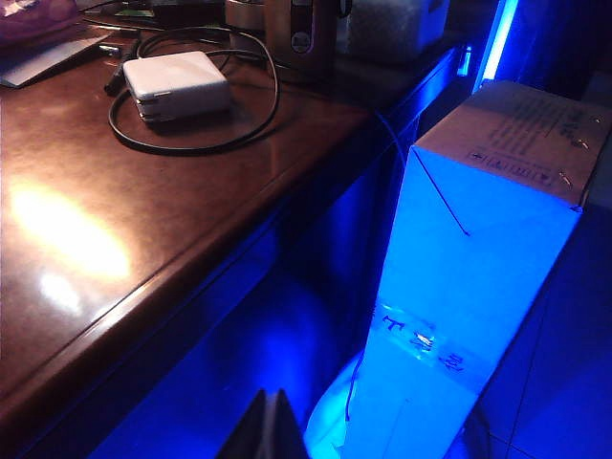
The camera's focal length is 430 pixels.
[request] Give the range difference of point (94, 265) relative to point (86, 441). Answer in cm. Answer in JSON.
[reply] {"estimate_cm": 3.6}
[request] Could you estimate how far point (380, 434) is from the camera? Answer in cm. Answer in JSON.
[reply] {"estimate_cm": 54.3}
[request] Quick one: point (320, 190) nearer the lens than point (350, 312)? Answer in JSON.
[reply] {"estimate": true}
